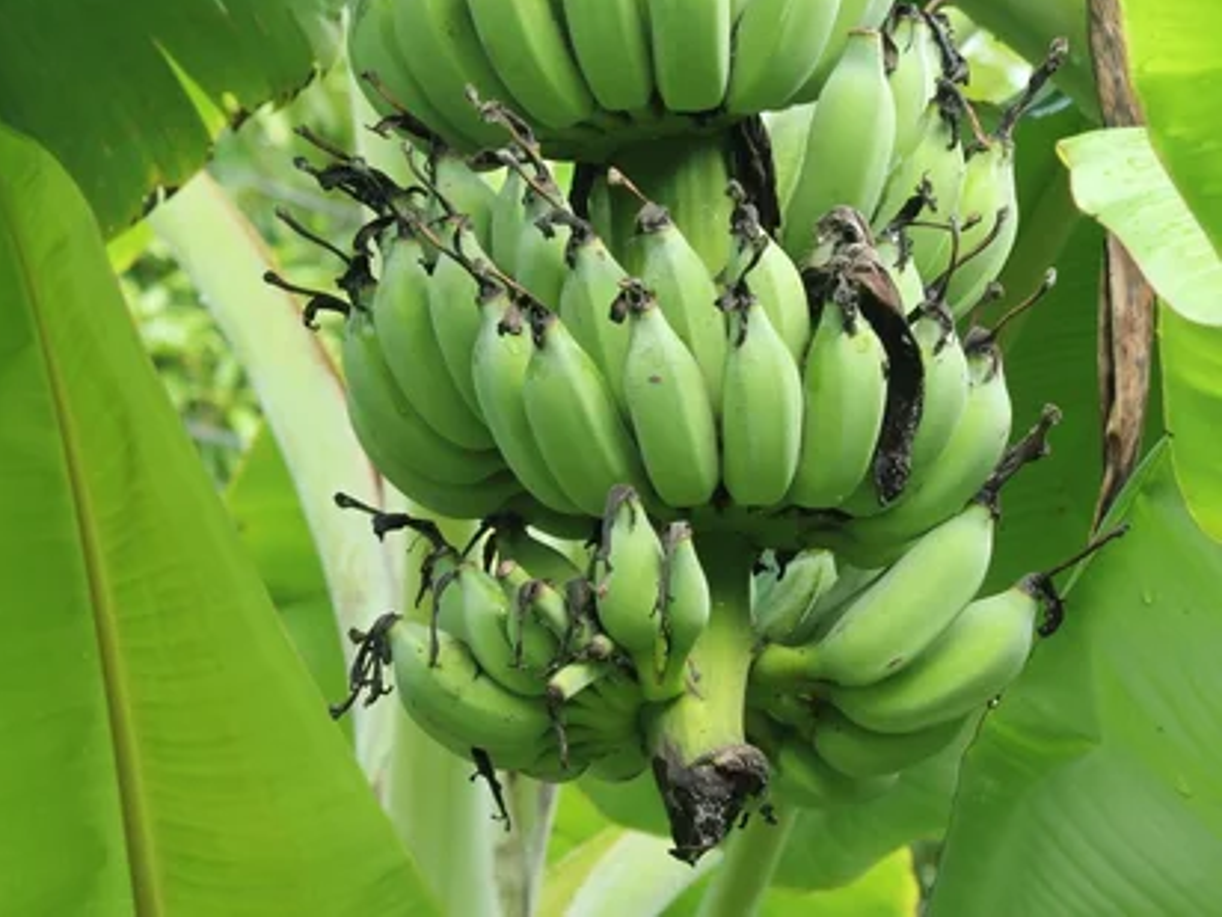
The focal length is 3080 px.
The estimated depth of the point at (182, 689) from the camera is 5 ft.
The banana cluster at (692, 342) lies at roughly 4 ft from the camera.
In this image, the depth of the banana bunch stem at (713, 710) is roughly 4 ft.
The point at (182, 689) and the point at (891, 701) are 1 ft apart.
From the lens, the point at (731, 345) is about 4 ft away.
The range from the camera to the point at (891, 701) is 4 ft.
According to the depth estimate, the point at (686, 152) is 4 ft from the camera.
